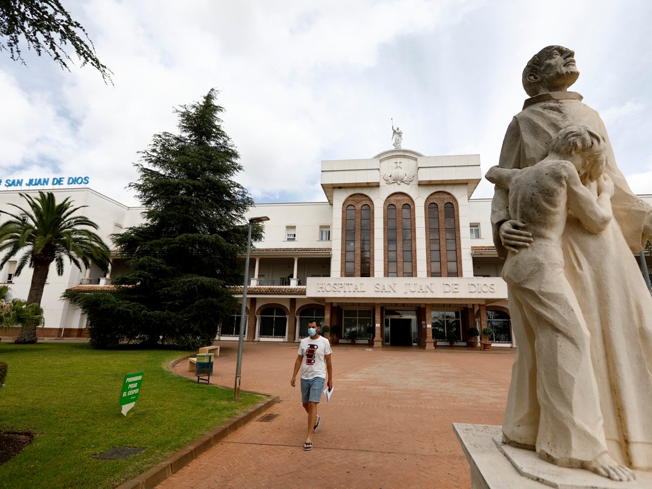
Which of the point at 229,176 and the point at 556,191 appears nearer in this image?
the point at 556,191

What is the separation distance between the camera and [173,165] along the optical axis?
805 inches

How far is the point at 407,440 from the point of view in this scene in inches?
217

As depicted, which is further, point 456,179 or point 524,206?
point 456,179

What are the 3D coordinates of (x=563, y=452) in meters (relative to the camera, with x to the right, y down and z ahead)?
(1.33, 1.16, 1.97)

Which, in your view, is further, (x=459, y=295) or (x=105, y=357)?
(x=459, y=295)

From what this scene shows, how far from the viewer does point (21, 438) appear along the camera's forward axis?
490 centimetres

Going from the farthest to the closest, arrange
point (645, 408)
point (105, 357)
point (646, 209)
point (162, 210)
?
point (162, 210), point (105, 357), point (646, 209), point (645, 408)

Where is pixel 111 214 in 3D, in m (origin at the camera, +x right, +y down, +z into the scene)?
(-22.20, -3.11, 36.68)

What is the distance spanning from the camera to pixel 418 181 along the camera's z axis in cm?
2963

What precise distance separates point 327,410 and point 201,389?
11.0 feet

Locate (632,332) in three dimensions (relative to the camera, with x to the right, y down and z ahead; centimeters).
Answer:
(191, 55, 219)

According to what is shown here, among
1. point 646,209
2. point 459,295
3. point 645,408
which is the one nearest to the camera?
point 645,408

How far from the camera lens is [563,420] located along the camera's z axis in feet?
6.58

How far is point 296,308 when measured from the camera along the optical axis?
98.6 ft

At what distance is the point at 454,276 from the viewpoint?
27.2 metres

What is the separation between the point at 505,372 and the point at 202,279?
14.5 metres

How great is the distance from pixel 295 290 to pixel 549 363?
2700 centimetres

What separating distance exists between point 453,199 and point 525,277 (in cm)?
2882

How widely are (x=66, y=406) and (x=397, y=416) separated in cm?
624

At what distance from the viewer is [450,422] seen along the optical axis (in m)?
6.60

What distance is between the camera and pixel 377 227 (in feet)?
96.1

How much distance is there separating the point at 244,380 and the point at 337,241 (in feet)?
63.4
